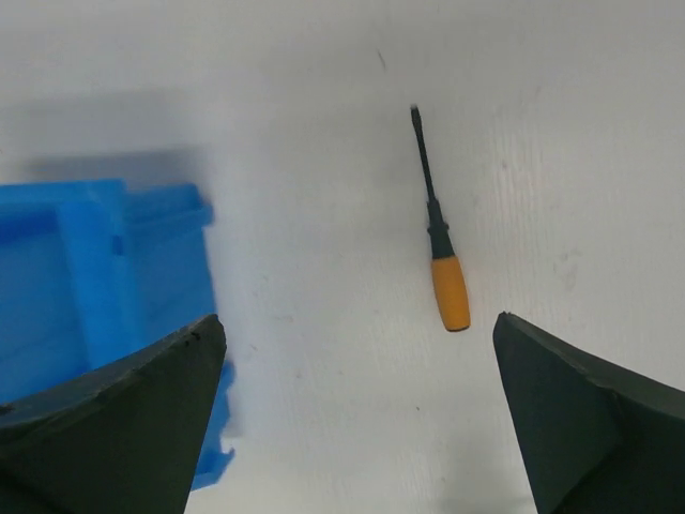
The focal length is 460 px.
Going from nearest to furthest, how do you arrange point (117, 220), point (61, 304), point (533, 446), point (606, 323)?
1. point (533, 446)
2. point (117, 220)
3. point (606, 323)
4. point (61, 304)

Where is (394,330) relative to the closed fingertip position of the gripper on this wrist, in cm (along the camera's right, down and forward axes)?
(3.5, 3.9, 21.3)

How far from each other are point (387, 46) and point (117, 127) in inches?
8.58

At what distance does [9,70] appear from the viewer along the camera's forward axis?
0.38 metres

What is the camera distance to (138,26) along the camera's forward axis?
347 millimetres

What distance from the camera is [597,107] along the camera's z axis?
0.980 ft

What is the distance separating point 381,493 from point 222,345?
0.32 m

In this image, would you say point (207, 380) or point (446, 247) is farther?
point (446, 247)

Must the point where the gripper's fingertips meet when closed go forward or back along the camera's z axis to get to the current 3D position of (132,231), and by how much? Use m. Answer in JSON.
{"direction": "forward", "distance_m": 0.120}

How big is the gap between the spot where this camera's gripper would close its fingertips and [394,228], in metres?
0.20

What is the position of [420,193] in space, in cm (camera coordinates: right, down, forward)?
(5.7, -4.6, 33.4)

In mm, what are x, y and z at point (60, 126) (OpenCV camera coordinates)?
(-225, -104, 378)

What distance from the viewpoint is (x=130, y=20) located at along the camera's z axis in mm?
347

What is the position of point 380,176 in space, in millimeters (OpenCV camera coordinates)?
(28, -59, 337)

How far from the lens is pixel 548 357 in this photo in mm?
102

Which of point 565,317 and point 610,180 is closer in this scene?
point 610,180

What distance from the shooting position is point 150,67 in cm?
35.2

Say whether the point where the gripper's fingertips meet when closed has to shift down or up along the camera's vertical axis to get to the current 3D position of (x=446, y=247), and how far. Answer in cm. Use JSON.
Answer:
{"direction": "up", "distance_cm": 2.6}

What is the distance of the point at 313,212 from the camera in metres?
0.35

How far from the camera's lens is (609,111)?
0.978 ft

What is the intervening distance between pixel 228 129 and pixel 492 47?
19.7 centimetres

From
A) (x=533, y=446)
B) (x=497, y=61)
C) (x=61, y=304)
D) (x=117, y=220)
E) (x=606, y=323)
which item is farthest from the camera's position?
(x=61, y=304)

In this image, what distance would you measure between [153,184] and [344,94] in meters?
0.17

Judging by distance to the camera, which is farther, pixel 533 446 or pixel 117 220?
pixel 117 220

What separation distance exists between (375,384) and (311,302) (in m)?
0.09

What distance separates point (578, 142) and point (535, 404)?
253 mm

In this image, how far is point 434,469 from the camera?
38.5 centimetres
